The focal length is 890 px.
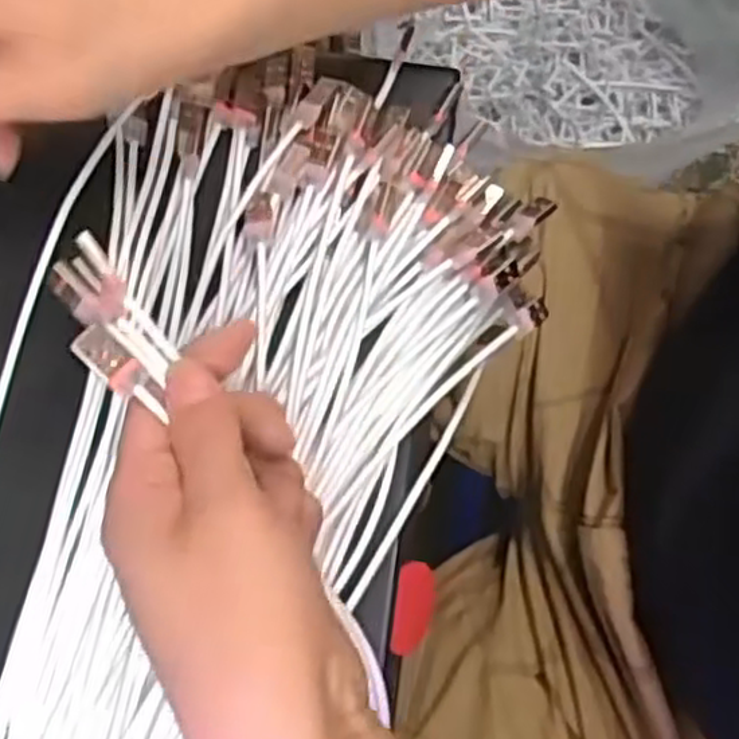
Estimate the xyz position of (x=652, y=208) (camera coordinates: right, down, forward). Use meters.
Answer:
(0.187, -0.109, 0.575)

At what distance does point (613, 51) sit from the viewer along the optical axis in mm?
878

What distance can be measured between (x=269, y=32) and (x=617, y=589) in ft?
1.140

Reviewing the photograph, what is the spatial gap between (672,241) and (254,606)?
373 millimetres

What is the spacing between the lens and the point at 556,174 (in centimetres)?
57.0

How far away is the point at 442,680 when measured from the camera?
1.848ft

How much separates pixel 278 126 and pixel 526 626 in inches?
13.44

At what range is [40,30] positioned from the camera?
0.298 metres

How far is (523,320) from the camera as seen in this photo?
0.434m

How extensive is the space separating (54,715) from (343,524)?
13.4cm

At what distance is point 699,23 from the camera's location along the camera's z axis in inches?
31.66

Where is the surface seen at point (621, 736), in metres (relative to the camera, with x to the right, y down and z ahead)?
(0.138, 0.192, 0.525)

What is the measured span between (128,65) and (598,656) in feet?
1.334

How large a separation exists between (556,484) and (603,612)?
3.05 inches

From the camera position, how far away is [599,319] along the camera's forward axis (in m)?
0.551

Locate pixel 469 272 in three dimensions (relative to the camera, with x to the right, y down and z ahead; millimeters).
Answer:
(46, -47, 400)

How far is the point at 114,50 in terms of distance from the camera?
0.308 metres

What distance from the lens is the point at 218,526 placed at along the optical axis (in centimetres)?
27.8
